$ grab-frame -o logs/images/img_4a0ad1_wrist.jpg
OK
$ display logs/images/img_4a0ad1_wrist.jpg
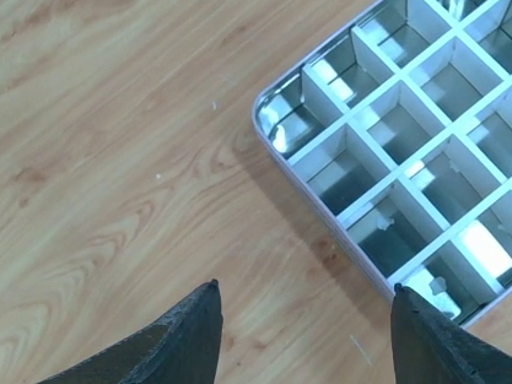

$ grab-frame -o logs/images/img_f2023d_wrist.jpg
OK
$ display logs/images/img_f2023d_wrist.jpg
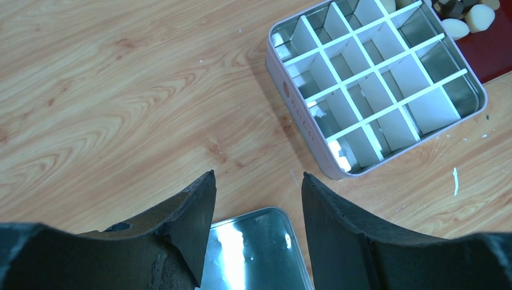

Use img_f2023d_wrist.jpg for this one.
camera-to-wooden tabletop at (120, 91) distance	0.32m
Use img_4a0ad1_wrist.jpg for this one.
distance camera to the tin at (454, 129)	0.30m
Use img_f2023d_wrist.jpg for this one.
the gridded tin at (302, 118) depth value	0.29m
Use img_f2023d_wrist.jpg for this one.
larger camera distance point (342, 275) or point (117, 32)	Point (117, 32)
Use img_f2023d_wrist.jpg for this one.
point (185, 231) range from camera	0.08m
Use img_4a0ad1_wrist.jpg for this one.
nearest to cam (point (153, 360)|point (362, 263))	Point (153, 360)
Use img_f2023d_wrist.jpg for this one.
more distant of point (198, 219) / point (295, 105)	Point (295, 105)
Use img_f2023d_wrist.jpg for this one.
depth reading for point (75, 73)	0.32m
